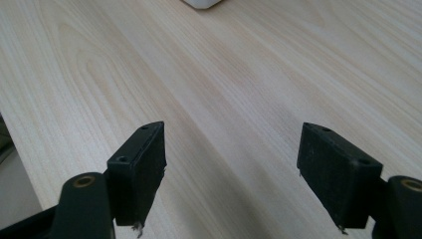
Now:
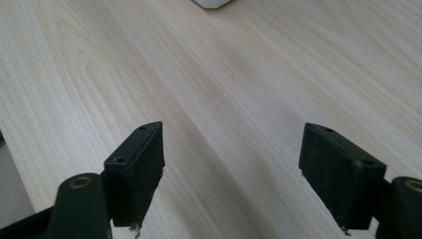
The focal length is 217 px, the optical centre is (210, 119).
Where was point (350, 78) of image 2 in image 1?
[333, 67]
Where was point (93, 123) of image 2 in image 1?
[91, 115]
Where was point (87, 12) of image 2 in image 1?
[86, 15]
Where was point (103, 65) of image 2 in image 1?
[101, 62]
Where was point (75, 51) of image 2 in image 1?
[75, 50]
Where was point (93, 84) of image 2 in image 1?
[92, 79]
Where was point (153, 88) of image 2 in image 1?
[148, 81]
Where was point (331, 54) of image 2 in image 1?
[314, 46]
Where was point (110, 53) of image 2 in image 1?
[108, 51]
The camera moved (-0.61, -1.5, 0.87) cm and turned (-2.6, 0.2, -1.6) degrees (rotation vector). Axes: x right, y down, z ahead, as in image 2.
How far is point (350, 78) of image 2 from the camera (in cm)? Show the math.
Same point in image 1: (333, 67)
Lens distortion: small
Without the rotation = (333, 67) rotated by (2.6, -0.2, 1.6) degrees = (335, 60)
Disparity in y = 60 - 78 = -18 px
Pixels from centre = 60 - 119 = -59 px
Depth = (focal length * move down - pixels from centre * move ahead) / disparity = (217 * (-1.5) - (-59) * 0.87) / (-18) = (-325.5 - (-51.33)) / (-18) = -274.17 / (-18) = 15.2 cm
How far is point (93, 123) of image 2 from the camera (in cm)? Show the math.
Same point in image 1: (91, 115)
Lens distortion: small
Without the rotation = (91, 115) rotated by (2.6, -0.2, 1.6) degrees = (90, 102)
Disparity in y = 102 - 123 = -21 px
Pixels from centre = 102 - 119 = -17 px
Depth = (focal length * move down - pixels from centre * move ahead) / disparity = (217 * (-1.5) - (-17) * 0.87) / (-21) = (-325.5 - (-14.79)) / (-21) = -310.71 / (-21) = 14.8 cm
